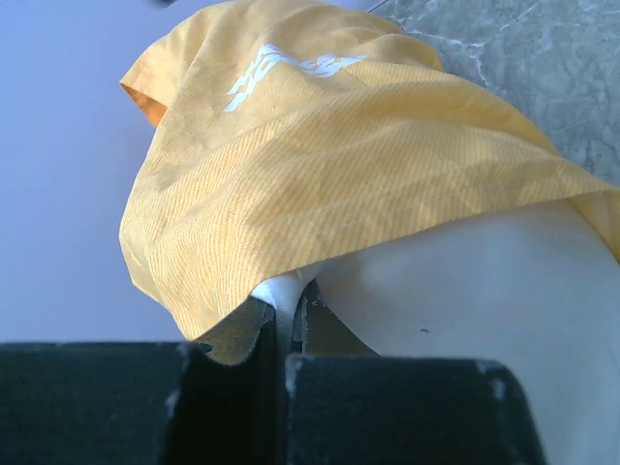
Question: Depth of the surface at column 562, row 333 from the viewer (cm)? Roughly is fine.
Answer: 17cm

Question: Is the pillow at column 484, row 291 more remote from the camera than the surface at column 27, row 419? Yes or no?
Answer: yes

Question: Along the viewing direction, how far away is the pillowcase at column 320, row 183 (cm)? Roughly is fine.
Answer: 14cm

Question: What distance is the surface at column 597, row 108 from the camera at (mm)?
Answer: 349mm

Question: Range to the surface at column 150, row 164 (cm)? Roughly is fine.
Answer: 25cm

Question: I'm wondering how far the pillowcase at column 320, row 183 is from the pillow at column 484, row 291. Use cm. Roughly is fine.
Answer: 9cm

